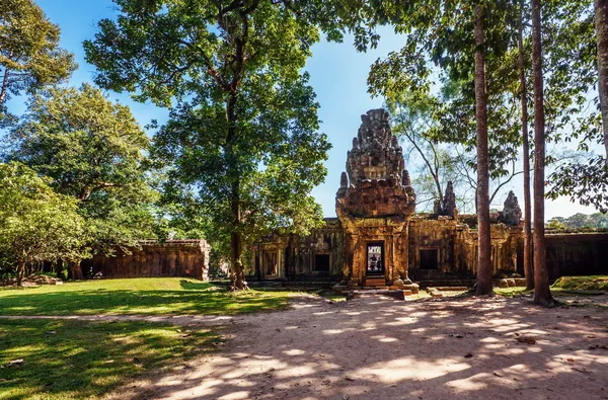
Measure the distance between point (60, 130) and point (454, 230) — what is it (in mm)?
27101

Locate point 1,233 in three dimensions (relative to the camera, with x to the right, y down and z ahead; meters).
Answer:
(-13.25, 1.47, 13.09)

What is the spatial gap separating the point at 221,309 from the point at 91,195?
1832cm

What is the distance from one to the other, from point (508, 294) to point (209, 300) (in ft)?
38.0

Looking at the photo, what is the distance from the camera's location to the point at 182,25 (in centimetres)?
1144

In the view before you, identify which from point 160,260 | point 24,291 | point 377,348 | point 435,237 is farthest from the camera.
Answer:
point 160,260

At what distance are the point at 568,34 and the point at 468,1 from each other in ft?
25.3

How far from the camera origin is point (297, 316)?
7988mm

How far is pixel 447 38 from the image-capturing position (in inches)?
268

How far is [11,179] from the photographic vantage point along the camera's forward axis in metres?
13.8

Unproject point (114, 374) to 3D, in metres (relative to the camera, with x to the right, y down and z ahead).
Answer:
(-2.44, 2.23, 3.83)

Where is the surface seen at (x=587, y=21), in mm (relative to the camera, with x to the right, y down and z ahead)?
(9743, -6135, 10281)

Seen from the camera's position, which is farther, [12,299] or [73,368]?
[12,299]

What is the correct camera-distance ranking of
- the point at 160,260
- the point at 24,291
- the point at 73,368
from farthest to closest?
the point at 160,260 → the point at 24,291 → the point at 73,368

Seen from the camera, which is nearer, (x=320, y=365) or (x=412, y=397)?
(x=412, y=397)

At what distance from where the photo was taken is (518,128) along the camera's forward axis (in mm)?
13711

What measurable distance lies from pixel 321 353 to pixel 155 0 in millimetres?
9648

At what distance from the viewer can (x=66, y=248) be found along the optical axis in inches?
683

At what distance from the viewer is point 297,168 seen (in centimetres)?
1292

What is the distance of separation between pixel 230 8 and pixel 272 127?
4102 millimetres

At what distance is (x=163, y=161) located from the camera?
13.1 metres

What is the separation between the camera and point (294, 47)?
13.0 metres

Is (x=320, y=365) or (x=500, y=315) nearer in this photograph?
(x=320, y=365)
